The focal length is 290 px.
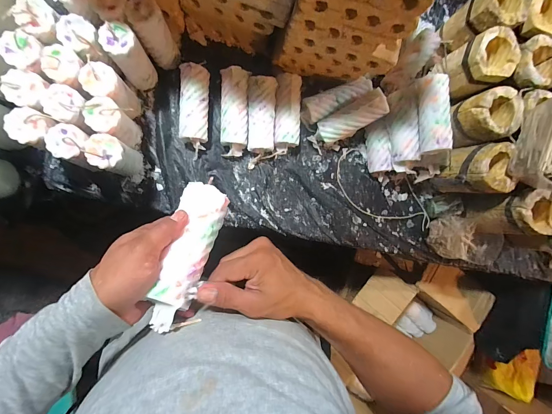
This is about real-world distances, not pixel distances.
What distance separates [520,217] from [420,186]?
19.0 cm

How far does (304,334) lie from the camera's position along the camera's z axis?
0.328 meters

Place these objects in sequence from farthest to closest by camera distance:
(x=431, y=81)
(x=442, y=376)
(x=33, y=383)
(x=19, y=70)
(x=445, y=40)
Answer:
(x=445, y=40) → (x=431, y=81) → (x=19, y=70) → (x=442, y=376) → (x=33, y=383)

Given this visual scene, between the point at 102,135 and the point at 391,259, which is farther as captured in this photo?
the point at 391,259

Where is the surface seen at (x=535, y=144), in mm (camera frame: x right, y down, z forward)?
(428, -102, 479)

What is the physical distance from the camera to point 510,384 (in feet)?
3.718

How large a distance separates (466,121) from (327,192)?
11.36 inches

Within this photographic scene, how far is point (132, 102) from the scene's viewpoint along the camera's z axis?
0.530 metres

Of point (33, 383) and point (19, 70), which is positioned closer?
point (33, 383)

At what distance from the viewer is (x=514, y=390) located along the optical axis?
1121 millimetres

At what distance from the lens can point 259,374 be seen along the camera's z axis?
254 millimetres

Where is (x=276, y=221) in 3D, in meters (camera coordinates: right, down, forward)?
(0.000, 0.030, 0.606)

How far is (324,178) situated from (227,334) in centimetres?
42.2

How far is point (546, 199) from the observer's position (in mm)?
535

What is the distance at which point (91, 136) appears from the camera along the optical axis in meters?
0.434

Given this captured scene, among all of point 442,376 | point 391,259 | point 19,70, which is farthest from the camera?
point 391,259

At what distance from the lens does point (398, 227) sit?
0.654m

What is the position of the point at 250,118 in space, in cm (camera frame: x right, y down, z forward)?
(-5.0, -17.4, 57.3)

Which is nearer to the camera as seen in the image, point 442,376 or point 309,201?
point 442,376

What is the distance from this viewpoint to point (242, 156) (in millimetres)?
601

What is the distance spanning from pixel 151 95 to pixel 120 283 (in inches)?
17.36

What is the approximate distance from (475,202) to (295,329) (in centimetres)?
52.7

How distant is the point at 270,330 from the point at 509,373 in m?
1.360
